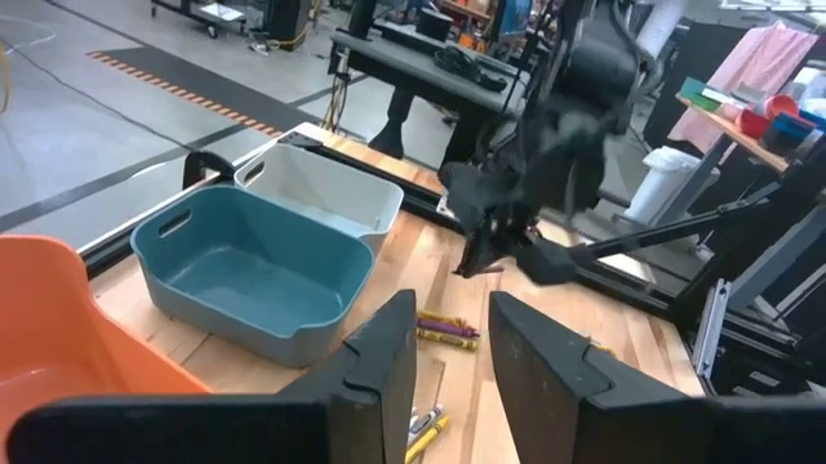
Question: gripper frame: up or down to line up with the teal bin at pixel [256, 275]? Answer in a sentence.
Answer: In the tool frame, the vertical direction toward the teal bin at pixel [256, 275] is down.

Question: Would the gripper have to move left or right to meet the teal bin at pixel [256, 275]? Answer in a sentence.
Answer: To grasp the teal bin, the jaws have to slide left.

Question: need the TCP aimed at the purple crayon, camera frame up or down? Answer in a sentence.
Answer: For the fingers to point right at the purple crayon, the wrist-cam view says move down.

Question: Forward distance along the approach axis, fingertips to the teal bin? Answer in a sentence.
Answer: For the fingertips to be even with the teal bin, the arm must advance 33.5 centimeters.

